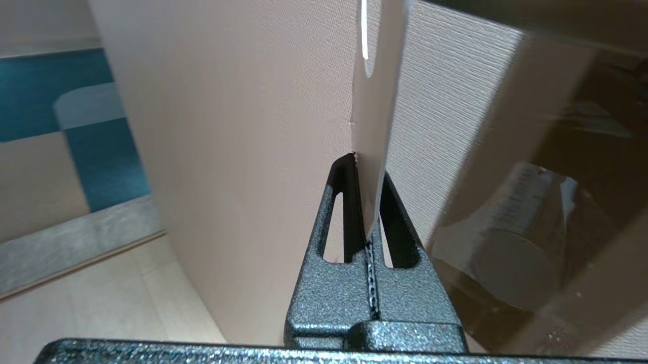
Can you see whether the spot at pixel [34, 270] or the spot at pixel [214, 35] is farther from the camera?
The spot at pixel [34, 270] is the farther one.
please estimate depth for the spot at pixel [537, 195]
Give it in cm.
11.5 cm or so.
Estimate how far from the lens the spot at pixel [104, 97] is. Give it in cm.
It's 195.1 cm away.
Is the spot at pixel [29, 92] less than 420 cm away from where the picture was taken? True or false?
true
